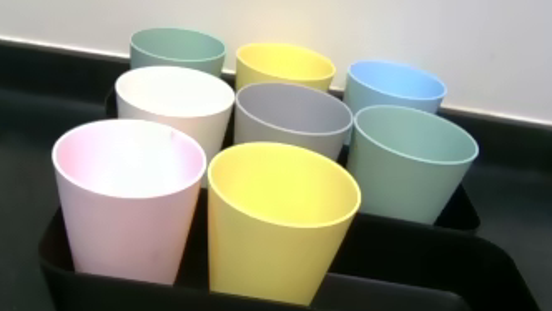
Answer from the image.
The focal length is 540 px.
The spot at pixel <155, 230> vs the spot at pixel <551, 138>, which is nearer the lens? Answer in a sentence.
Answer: I'd say the spot at pixel <155, 230>.
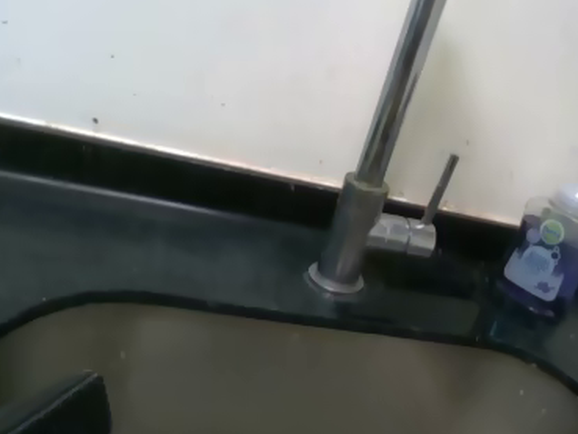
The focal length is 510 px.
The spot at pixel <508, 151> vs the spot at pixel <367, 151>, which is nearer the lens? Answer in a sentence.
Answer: I'd say the spot at pixel <367, 151>.
